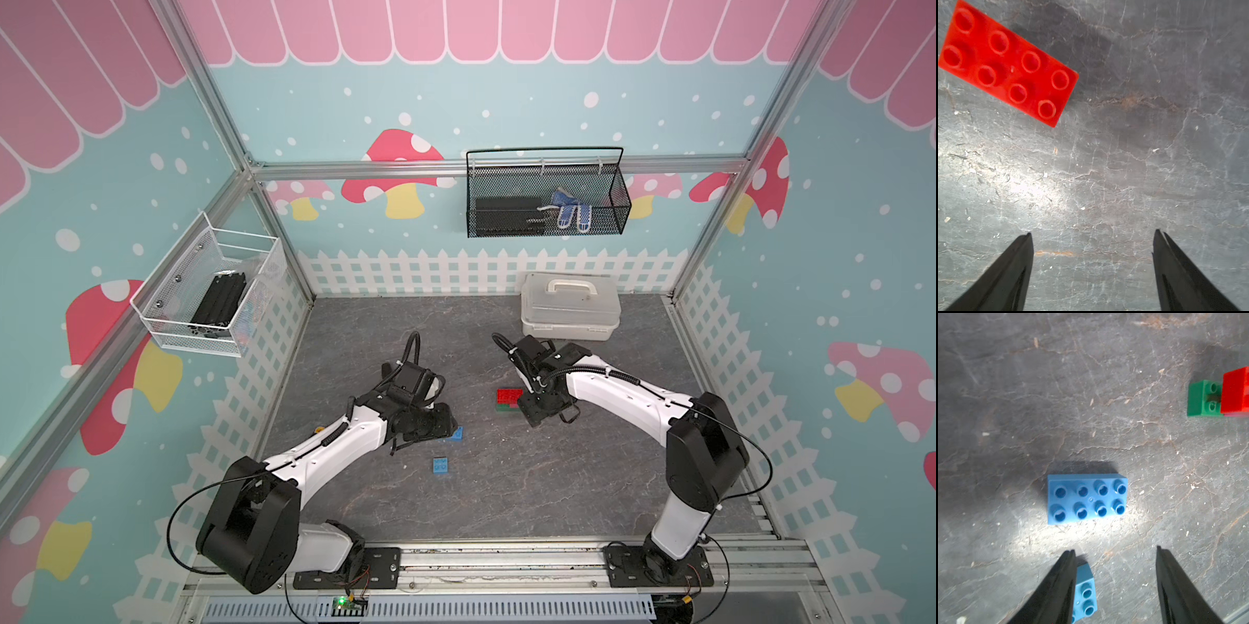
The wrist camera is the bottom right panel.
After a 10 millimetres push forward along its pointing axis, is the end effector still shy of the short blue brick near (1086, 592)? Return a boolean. true
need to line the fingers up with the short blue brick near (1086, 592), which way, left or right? left
